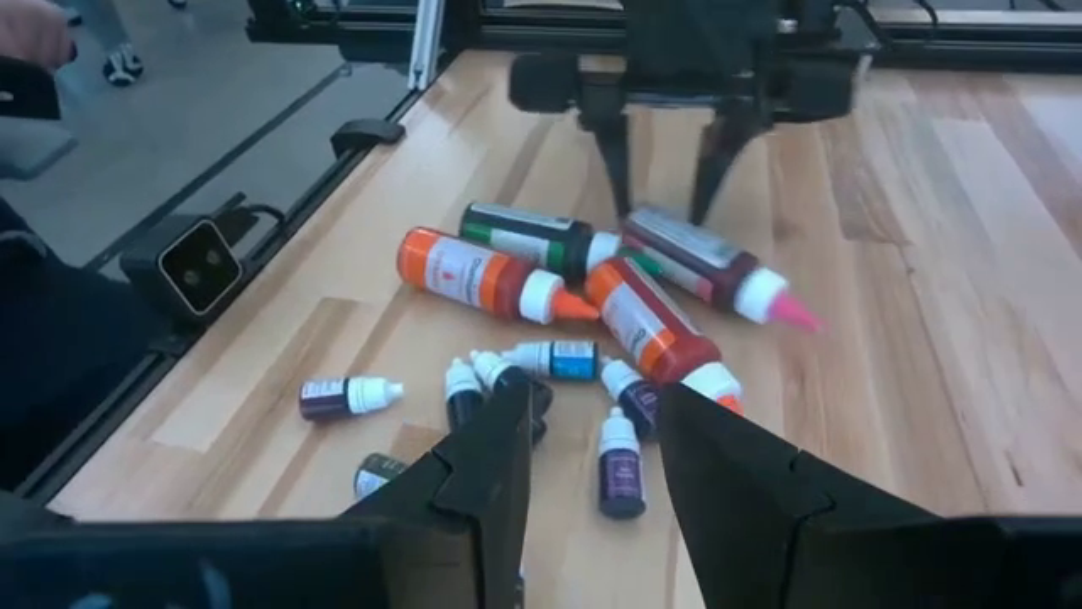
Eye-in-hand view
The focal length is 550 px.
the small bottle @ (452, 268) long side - 11.9 cm
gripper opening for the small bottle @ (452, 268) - 3.1 cm
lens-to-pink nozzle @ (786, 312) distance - 29.7 cm
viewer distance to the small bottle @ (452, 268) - 30.2 cm
